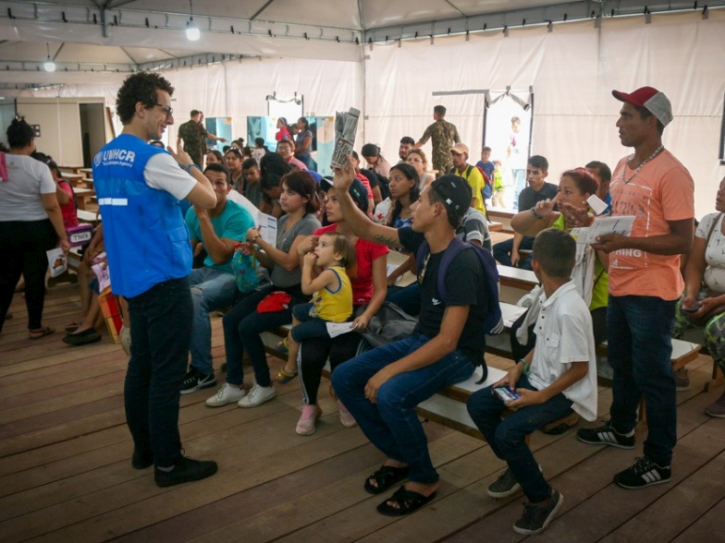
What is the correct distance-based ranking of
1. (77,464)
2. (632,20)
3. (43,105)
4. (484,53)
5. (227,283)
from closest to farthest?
(77,464) < (227,283) < (632,20) < (484,53) < (43,105)

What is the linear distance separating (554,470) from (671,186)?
4.36 feet

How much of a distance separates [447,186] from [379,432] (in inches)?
41.7

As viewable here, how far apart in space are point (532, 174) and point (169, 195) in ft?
12.1

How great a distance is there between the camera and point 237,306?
12.7 feet

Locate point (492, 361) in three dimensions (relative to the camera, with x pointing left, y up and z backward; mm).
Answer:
(-873, -606, -4507)

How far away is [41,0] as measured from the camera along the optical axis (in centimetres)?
947

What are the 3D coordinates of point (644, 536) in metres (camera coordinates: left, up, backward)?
(-1.04, -0.98, -2.46)

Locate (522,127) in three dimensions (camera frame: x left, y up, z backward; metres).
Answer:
(-2.30, 2.07, -9.67)

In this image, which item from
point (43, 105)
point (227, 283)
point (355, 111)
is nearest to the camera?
point (355, 111)

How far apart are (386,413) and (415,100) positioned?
30.4 feet

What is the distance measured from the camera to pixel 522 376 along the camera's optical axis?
262cm

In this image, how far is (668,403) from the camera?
8.84 ft

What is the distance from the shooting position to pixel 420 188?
19.3 ft

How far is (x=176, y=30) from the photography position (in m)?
10.4

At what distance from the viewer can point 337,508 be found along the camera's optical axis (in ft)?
8.89

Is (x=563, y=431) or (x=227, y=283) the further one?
(x=227, y=283)

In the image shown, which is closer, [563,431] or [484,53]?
[563,431]

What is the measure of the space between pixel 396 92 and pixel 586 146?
3.83 m

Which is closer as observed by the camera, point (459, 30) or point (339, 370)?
point (339, 370)

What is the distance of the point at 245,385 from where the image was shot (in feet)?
13.3

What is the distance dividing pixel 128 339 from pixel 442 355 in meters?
1.91

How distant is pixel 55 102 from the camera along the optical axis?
62.8ft
